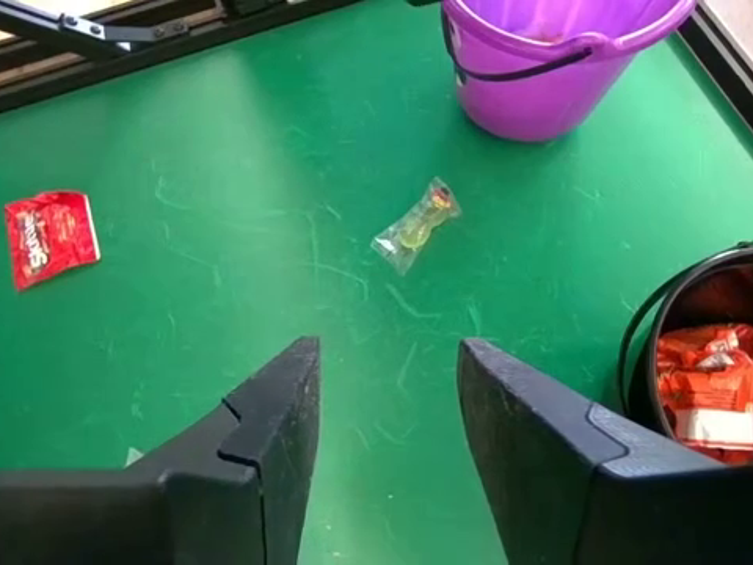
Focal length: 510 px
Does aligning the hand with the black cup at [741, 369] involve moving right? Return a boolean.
True
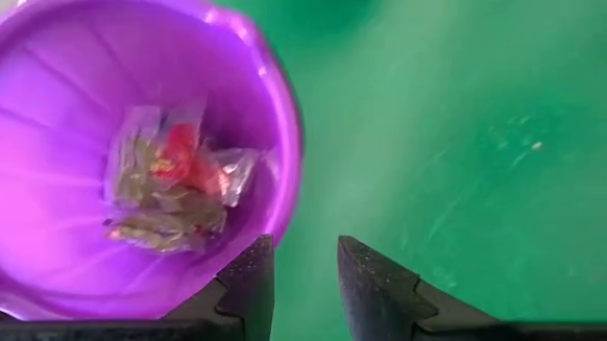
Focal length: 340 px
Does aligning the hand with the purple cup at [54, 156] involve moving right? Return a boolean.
False
